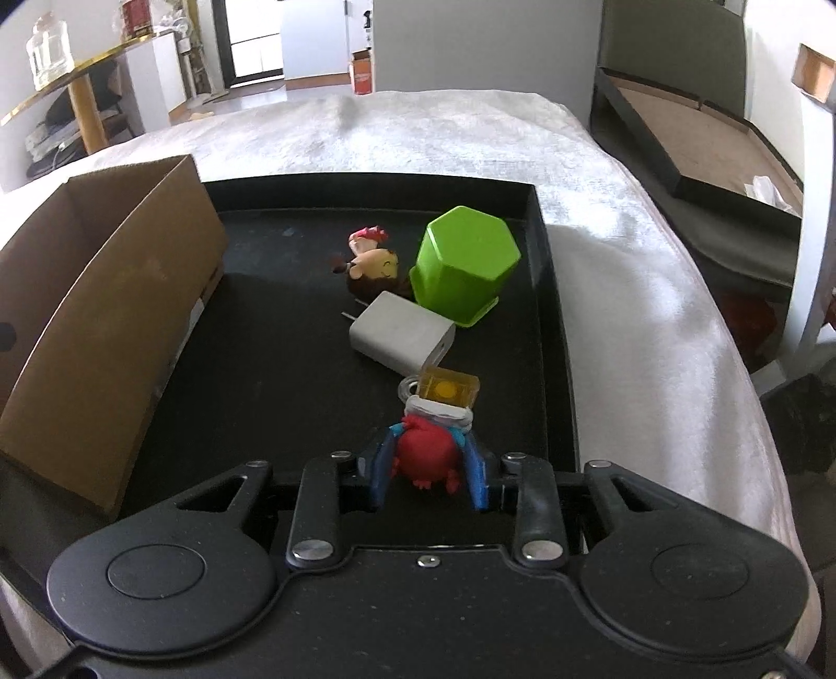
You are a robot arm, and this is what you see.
> one word, left or right: which side of the white charger at (398, 333) is the cardboard box at (108, 277) on in the picture?
Left
> Would you say the white charger at (398, 333) is narrower than 6.6 centimetres?
Yep
> To reach the cardboard box at (108, 277), which way would the green block at (468, 253) need to slide across the image, right or left?
Left
